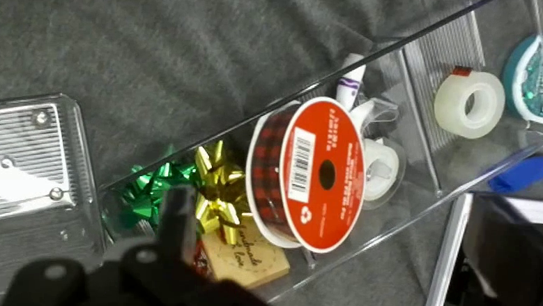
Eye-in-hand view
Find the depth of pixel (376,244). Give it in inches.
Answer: 17.1
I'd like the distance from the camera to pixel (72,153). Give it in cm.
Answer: 32.9
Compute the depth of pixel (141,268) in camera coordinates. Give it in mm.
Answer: 109
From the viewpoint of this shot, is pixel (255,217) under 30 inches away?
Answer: yes
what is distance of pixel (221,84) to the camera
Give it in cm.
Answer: 35.5
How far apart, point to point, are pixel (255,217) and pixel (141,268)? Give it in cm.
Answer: 20.2
